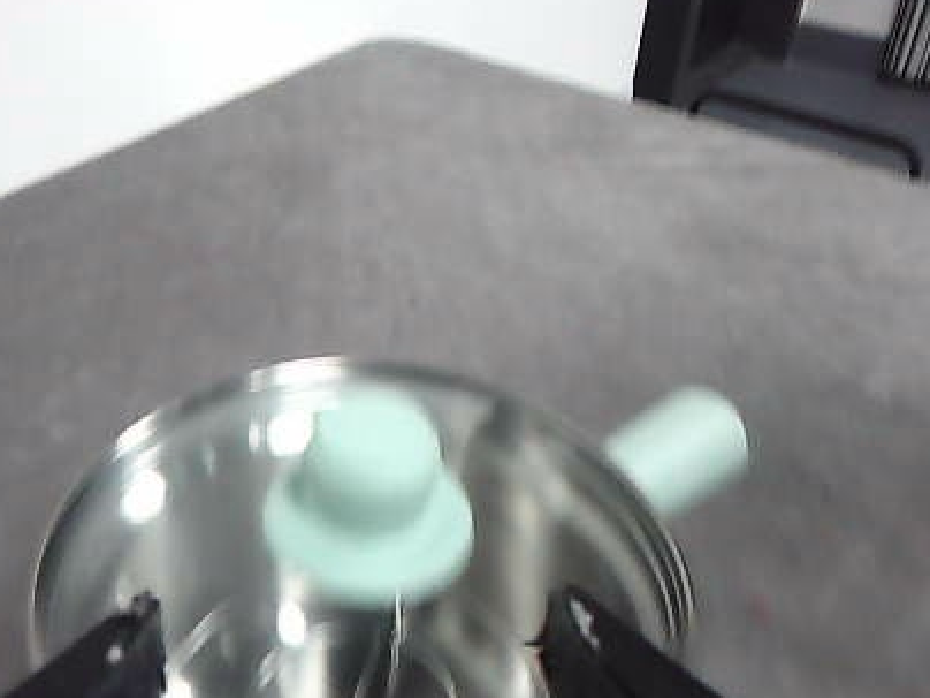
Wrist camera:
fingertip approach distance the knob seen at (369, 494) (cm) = 9.7
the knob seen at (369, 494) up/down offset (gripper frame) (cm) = 3.6 down
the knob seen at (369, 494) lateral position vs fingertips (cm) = 0.3 right
